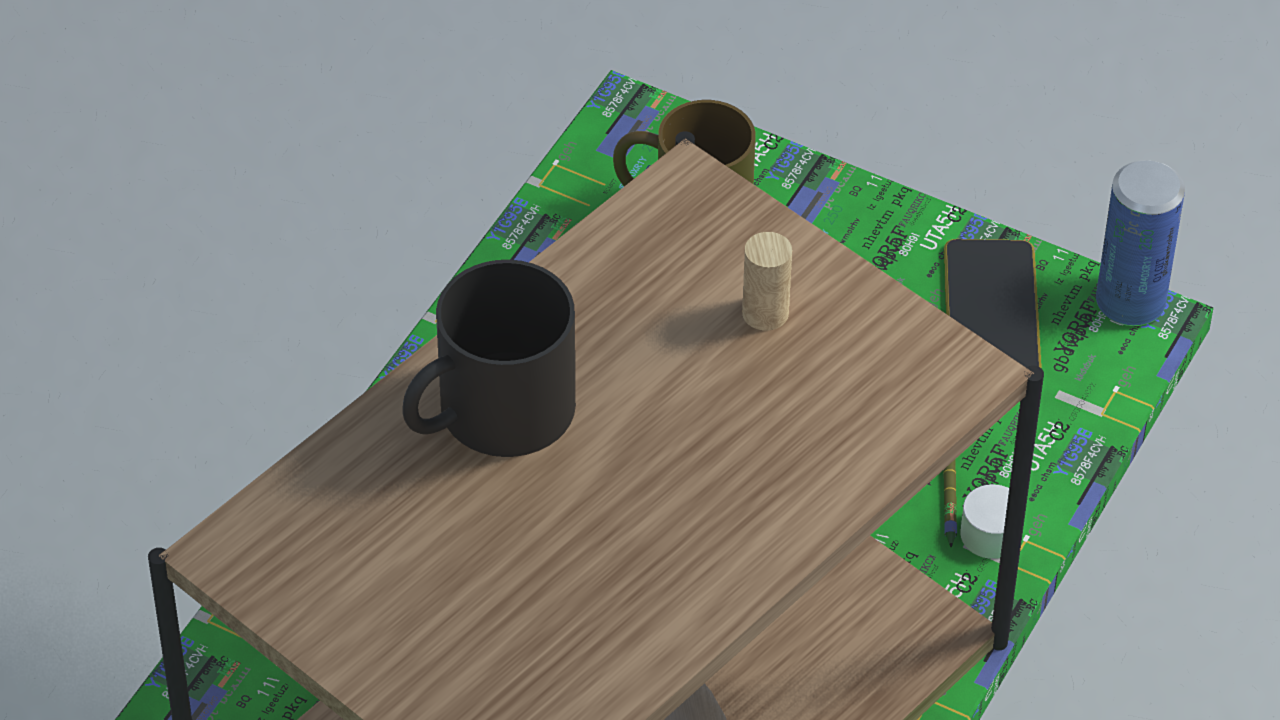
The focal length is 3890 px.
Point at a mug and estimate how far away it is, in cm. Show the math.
Location: (501, 360)
Endpoints: (475, 450), (533, 264)
Apparent size = √((533 − 475)² + (450 − 264)²) = 195 px
True size ≈ 12.4 cm
Distance = focal length × true size ÷ apparent size = 3890 × 12.4 ÷ 195 = 247.4 cm
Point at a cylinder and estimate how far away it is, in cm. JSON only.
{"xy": [767, 281], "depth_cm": 250.2}
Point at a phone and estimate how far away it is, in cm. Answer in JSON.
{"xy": [995, 294], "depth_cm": 294.4}
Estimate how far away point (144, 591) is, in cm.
383.7
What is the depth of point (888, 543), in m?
2.801
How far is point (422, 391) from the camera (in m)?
2.415
